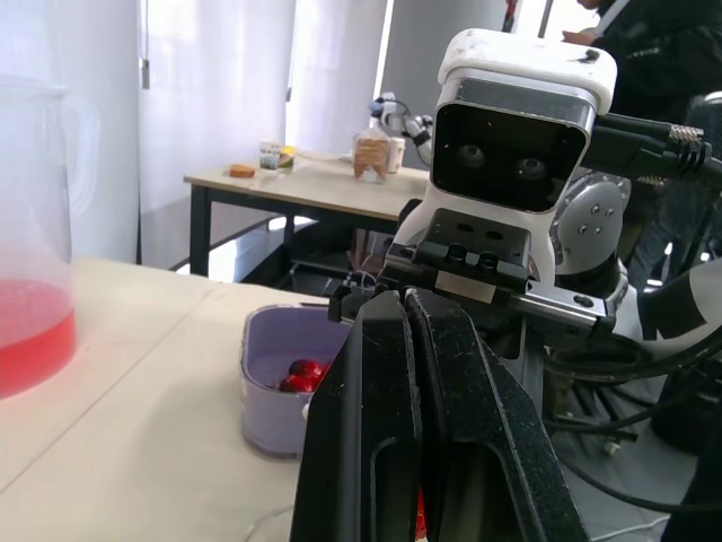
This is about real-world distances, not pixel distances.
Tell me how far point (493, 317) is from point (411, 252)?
35 millimetres

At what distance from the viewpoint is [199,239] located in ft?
3.811

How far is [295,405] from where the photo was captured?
0.332 metres

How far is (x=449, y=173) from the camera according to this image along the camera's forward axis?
139 mm

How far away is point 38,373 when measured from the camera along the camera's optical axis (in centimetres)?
40.4

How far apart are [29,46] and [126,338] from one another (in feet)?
2.161

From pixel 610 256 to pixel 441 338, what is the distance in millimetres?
228

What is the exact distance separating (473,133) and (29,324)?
16.80 inches

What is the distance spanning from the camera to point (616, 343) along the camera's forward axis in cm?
28.7

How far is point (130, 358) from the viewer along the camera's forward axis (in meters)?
0.467

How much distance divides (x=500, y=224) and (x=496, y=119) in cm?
4.1

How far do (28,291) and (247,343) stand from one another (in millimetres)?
198

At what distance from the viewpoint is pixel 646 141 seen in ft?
0.391

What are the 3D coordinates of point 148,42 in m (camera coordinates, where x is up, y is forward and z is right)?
(0.561, 1.067, -0.523)

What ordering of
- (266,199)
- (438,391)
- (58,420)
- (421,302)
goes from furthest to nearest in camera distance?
(266,199) → (58,420) → (421,302) → (438,391)

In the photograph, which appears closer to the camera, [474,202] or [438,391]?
[438,391]

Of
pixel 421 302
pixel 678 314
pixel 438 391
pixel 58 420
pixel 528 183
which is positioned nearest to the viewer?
pixel 438 391

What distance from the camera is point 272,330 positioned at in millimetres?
453

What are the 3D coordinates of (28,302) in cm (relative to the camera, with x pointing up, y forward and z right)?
(-2.5, 38.2, -29.2)

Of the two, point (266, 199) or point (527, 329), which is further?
point (266, 199)

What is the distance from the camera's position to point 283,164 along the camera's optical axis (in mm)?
1491

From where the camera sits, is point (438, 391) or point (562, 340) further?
point (562, 340)

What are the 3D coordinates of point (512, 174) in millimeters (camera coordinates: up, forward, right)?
(29, 131, 44)
